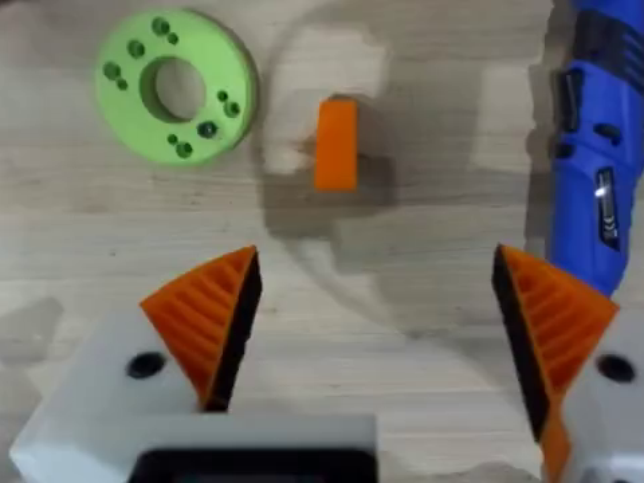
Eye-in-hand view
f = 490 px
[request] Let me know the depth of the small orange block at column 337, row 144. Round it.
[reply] roughly 0.24 m
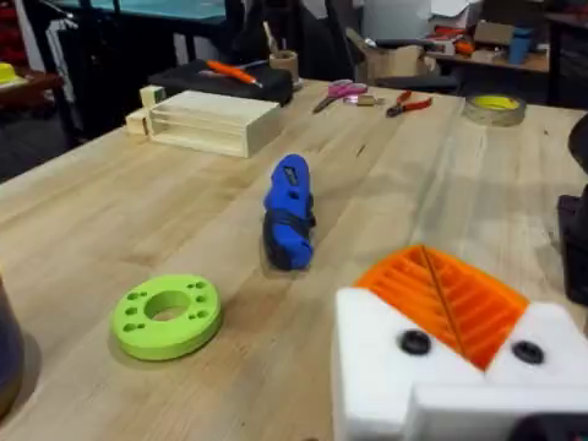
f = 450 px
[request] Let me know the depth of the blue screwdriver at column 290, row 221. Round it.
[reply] roughly 0.46 m
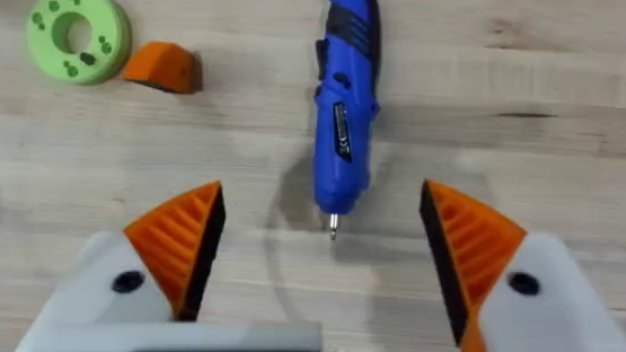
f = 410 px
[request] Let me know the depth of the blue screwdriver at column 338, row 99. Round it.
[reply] roughly 0.34 m
